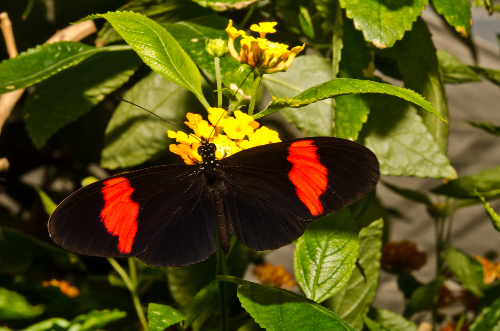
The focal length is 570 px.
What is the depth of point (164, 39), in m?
0.119
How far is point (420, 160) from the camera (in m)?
0.157
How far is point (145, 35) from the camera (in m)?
0.117
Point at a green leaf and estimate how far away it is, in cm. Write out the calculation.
Position in the image: (340, 91)
Edge pixels: (253, 116), (426, 100)
Span in pixels = sqrt((426 - 253)^2 + (116 - 100)^2) = 174 px
Physical span ≈ 3.2 cm
Depth = focal length * physical span / span in pixels = 570 * 3.2 / 174 = 10.5 cm
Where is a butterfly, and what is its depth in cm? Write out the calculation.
Position in the image: (215, 201)
Edge pixels: (50, 234), (378, 169)
Span in pixels = sqrt((378 - 50)^2 + (234 - 169)^2) = 334 px
Physical span ≈ 7.4 cm
Depth = focal length * physical span / span in pixels = 570 * 7.4 / 334 = 12.6 cm
